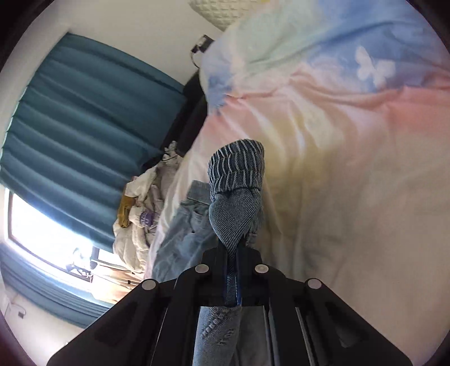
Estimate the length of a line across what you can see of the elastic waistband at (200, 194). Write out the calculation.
Physical span ≈ 4.8 cm
Edge pixels: (198, 201), (204, 182)
Span in the image = sqrt((204 - 198)^2 + (201 - 182)^2) = 20 px
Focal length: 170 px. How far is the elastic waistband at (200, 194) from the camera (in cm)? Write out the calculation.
Distance = focal length * physical span / span in the image = 170 * 4.8 / 20 = 40.8 cm
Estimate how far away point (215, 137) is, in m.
0.511
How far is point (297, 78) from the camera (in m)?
0.276
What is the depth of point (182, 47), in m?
0.913
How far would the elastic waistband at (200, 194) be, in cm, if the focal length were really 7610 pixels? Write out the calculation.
Distance = focal length * physical span / span in the image = 7610 * 4.8 / 20 = 1826.4 cm
